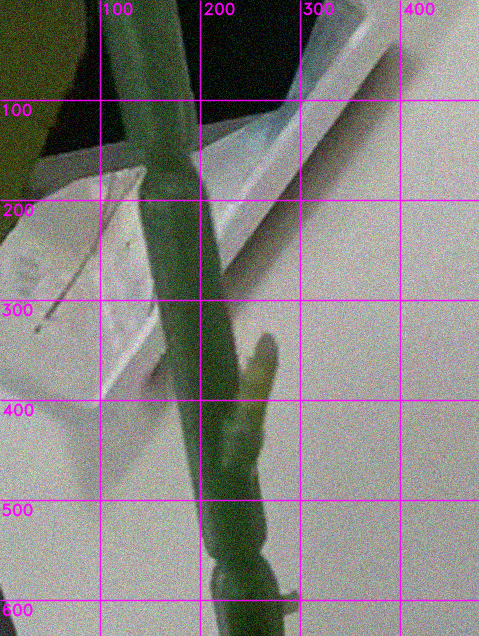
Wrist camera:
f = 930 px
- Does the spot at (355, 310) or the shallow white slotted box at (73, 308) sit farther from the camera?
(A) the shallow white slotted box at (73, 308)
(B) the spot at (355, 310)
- A
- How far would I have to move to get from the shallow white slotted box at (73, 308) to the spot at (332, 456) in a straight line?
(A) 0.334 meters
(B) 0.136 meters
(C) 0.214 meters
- A
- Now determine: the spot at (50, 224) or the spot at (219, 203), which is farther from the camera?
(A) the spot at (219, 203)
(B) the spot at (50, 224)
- B
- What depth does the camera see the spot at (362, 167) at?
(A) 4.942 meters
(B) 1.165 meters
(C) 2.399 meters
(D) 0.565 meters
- D
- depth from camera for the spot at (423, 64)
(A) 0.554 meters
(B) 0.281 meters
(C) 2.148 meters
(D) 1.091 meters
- A
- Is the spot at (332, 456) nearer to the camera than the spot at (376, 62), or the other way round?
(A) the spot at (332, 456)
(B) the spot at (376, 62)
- A
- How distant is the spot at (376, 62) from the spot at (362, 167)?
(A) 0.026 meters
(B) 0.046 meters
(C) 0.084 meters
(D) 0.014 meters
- C
